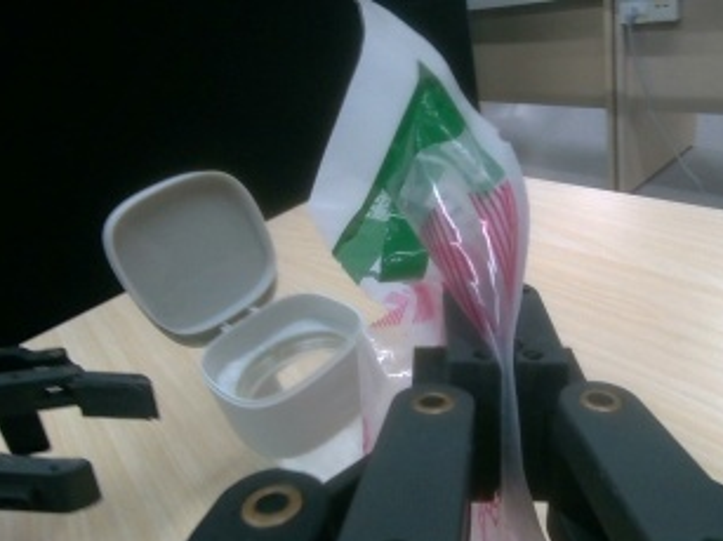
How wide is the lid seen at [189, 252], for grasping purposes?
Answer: 76 mm
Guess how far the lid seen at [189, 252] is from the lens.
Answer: 256 mm
